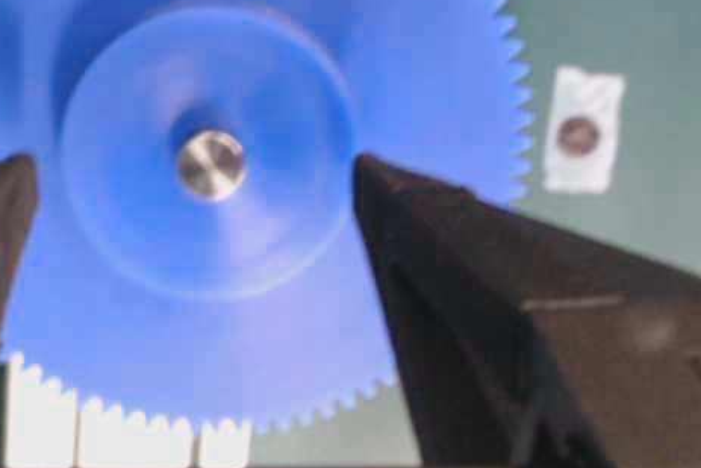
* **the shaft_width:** 1.2 centimetres
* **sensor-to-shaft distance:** 17.3 centimetres
